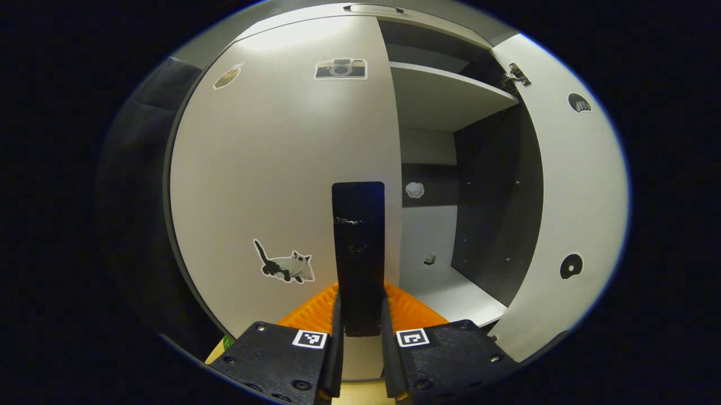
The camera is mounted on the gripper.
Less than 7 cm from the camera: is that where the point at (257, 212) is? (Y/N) N
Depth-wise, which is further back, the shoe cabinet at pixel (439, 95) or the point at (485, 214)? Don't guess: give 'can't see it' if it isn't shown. the point at (485, 214)
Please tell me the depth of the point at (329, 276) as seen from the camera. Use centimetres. 14.2 cm
